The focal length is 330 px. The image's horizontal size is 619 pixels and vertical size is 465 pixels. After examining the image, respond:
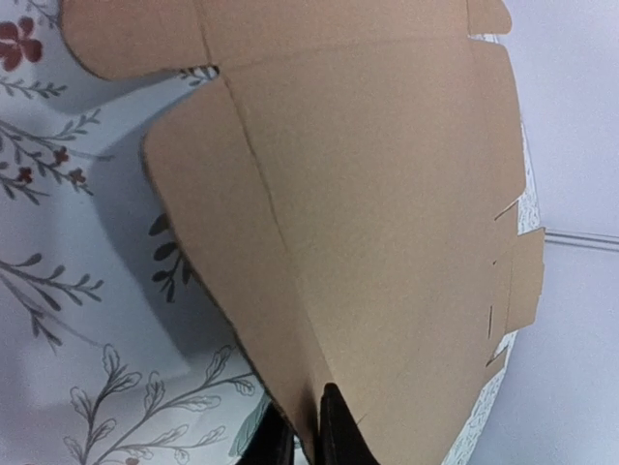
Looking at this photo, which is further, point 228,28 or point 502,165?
point 502,165

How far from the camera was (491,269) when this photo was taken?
311 millimetres

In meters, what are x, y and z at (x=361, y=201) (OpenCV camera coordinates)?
(0.024, -0.011, 0.140)

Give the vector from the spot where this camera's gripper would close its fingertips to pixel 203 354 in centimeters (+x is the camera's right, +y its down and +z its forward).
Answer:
(-3.3, -1.2, 0.4)

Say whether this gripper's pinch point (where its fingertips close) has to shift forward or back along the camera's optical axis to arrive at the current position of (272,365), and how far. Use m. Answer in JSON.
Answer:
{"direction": "forward", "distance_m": 0.023}

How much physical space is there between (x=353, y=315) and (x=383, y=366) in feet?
0.172

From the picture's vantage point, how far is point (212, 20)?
0.084 metres

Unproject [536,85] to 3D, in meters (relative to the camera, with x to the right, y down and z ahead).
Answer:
(0.318, -0.196, 0.351)

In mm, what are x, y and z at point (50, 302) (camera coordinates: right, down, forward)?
(-64, 19, 64)

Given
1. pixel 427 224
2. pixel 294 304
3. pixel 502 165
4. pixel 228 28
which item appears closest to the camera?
pixel 228 28

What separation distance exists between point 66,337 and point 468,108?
0.271 metres

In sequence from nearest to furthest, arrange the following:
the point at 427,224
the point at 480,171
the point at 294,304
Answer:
the point at 294,304, the point at 427,224, the point at 480,171

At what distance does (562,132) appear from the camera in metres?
0.400

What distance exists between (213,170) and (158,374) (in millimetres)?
63

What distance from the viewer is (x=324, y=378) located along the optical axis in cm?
13.8

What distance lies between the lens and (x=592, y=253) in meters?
0.611

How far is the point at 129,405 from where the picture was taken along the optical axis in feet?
0.259

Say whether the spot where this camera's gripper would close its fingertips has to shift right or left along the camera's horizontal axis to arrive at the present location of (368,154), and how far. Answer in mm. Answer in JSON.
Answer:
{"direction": "right", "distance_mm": 27}

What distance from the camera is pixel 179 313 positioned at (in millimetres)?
90

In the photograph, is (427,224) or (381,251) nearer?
(381,251)

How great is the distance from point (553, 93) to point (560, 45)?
88mm

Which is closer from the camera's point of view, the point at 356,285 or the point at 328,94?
the point at 328,94

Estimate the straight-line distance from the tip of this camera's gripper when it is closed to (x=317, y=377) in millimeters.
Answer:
44

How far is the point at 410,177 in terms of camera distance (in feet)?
0.547

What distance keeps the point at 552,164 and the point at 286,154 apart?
23.32 inches

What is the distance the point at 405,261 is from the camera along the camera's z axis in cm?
17.2

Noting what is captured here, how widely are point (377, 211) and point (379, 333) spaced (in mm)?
65
